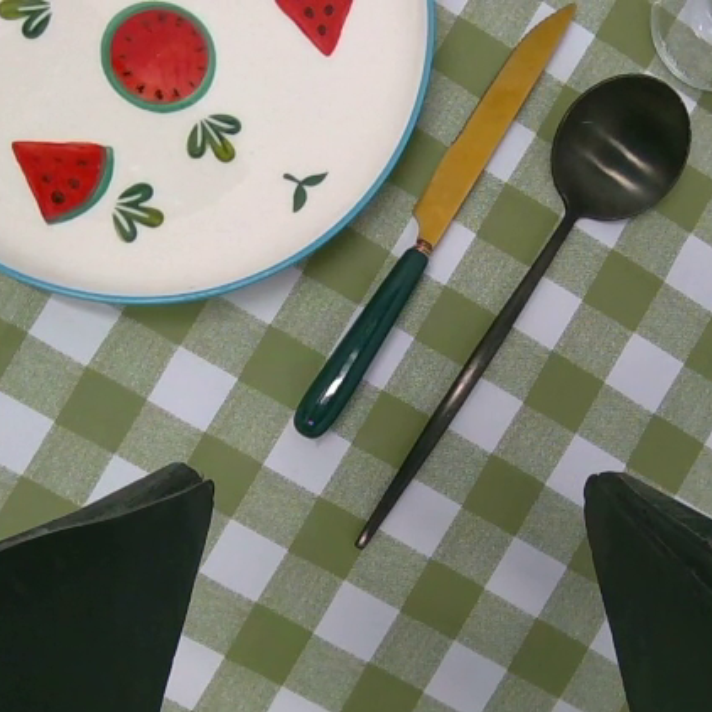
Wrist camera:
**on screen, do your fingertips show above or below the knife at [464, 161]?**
Below

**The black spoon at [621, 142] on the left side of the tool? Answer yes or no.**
No

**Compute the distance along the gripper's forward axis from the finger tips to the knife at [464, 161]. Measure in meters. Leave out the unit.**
0.154

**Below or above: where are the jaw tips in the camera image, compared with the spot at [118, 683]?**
Above

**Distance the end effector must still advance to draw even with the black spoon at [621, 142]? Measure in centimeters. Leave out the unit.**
14.7

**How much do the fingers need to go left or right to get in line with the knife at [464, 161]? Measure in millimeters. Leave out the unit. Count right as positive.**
25

